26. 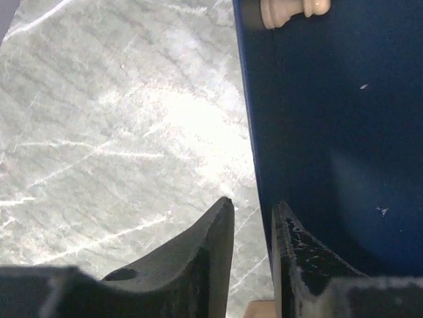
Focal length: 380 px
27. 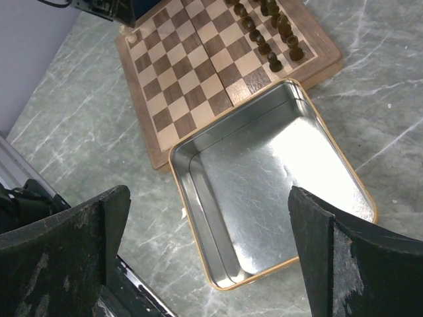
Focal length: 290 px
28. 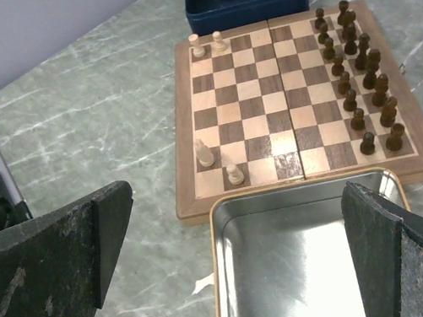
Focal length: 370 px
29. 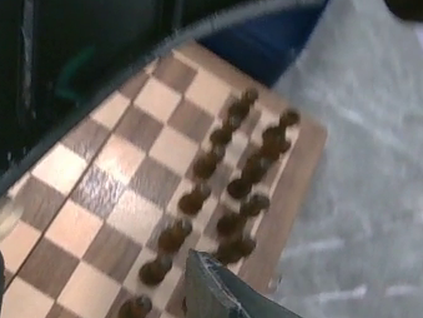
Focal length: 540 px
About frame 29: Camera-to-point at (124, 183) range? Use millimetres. Close to 360 millimeters.
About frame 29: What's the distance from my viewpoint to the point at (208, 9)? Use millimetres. The camera is 146 millimeters from the point at (208, 9).
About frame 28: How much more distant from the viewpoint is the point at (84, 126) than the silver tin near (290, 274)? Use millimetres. 196 millimeters.
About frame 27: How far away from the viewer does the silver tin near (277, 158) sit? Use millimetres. Close to 356 millimeters.
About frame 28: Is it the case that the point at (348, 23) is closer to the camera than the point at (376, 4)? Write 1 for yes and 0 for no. 1
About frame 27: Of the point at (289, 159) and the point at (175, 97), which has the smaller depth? The point at (289, 159).
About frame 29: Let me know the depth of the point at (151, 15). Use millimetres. Roughly 147 millimeters from the viewpoint.
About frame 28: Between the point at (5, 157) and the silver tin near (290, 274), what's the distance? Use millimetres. Straight line: 445 millimeters.
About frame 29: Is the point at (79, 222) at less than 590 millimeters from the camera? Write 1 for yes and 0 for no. 1
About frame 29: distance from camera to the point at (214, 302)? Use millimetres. I'd say 105 millimeters.
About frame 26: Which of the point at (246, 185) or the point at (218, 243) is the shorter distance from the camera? It looks like the point at (218, 243) is nearer.
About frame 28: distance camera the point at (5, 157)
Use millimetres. The point at (5, 157) sits about 564 millimeters away.
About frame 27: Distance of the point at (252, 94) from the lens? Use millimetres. Around 370 millimeters.
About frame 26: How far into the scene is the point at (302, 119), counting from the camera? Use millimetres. 174 millimeters.
